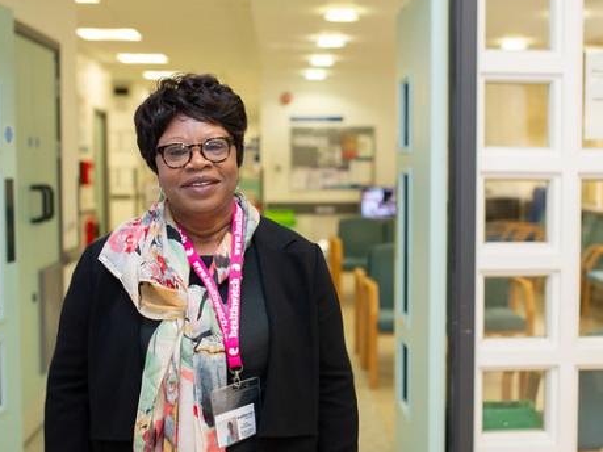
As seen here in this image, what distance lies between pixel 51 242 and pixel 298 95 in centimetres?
436

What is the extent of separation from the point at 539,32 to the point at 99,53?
2395 mm

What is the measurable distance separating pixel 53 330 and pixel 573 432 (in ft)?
9.48

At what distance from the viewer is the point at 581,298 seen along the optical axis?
2615 mm

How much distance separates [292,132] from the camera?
890 cm

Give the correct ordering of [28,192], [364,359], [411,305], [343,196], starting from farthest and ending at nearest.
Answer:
[343,196] > [364,359] > [28,192] > [411,305]

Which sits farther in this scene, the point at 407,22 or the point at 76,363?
the point at 407,22

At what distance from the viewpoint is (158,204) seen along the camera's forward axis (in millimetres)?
1871

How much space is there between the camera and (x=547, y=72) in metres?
2.54

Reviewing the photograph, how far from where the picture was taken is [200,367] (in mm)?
1779

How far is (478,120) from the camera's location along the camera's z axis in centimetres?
250

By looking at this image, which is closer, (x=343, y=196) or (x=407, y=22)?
(x=407, y=22)

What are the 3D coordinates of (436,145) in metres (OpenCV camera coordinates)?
(0.40, -0.24, 2.55)

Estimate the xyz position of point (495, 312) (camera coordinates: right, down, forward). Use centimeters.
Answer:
(61, 27, 270)

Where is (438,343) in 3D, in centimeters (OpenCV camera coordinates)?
(41, 35, 259)

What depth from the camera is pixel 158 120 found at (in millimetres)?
1782

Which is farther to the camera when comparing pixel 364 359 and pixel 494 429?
pixel 364 359

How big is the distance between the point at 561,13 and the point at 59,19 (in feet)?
7.28

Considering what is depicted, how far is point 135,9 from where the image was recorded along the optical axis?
3164 mm

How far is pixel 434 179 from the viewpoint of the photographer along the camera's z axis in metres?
2.54

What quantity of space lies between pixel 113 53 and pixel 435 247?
6.90 feet

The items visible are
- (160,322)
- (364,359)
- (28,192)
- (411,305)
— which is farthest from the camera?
(364,359)

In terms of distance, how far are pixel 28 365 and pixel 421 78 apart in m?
2.66
